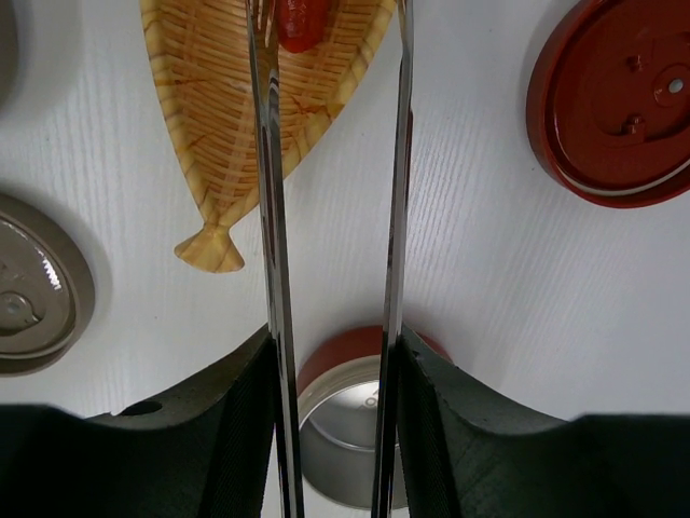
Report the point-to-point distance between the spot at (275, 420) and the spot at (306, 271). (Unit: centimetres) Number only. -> 14.6
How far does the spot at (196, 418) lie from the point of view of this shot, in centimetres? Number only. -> 6.2
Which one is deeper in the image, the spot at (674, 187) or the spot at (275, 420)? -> spot at (674, 187)
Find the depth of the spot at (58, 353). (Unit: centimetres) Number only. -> 25.7
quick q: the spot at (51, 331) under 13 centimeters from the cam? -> no
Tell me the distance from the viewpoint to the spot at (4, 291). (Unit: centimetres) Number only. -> 25.0
